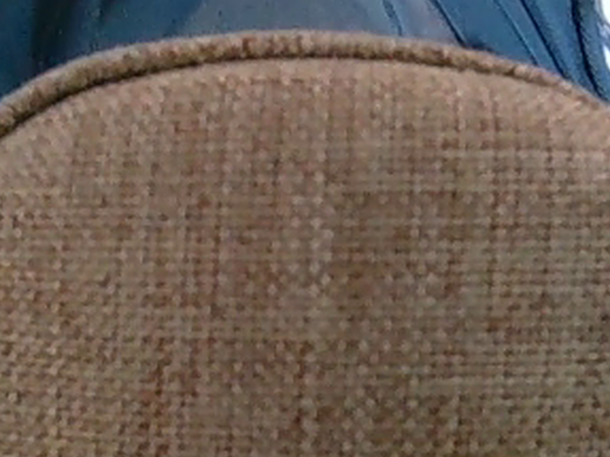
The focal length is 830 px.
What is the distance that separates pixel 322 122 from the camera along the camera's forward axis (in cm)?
5.2

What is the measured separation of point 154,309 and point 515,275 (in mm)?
22

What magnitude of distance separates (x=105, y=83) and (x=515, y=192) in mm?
27

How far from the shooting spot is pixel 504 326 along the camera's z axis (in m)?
0.051

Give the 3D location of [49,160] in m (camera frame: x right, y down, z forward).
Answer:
(-0.016, -0.004, 0.053)

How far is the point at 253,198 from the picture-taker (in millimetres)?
51

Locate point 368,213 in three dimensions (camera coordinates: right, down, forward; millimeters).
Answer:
(4, -1, 51)

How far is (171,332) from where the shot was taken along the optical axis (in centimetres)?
5.1

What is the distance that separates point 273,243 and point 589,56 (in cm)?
24.6

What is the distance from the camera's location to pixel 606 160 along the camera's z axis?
0.054 meters

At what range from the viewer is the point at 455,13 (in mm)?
234

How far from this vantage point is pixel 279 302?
0.050 metres

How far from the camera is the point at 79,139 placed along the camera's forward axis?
0.053 m

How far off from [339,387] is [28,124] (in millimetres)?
27

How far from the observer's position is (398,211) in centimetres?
5.1

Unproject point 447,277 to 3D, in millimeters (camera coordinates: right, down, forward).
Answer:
(9, 3, 51)
